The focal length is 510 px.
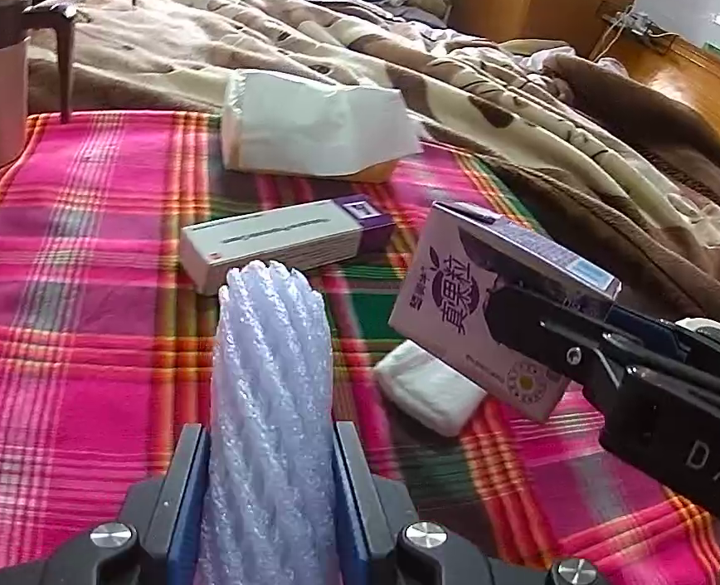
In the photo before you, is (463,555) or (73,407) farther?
(73,407)

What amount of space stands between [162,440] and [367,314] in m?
0.134

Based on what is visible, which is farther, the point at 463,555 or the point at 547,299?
the point at 547,299

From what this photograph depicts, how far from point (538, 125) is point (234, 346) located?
853 millimetres

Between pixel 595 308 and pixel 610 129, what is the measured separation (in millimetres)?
1238

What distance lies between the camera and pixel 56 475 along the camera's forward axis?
6.27 inches

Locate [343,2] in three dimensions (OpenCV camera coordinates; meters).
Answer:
(-0.016, -0.962, 1.516)

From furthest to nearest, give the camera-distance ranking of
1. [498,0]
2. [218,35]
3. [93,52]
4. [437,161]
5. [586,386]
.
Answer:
[498,0] → [218,35] → [93,52] → [437,161] → [586,386]

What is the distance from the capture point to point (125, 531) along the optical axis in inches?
2.73

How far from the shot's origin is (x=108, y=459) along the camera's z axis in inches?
6.80

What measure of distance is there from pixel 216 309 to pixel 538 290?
161mm

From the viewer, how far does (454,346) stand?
0.596ft

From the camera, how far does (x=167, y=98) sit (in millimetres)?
533

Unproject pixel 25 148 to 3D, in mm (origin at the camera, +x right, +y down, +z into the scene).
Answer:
(-253, -116, 323)

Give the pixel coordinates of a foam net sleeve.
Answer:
(270, 483)

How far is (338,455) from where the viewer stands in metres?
0.100

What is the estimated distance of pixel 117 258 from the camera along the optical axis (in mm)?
258

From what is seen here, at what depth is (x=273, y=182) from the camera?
1.204 ft
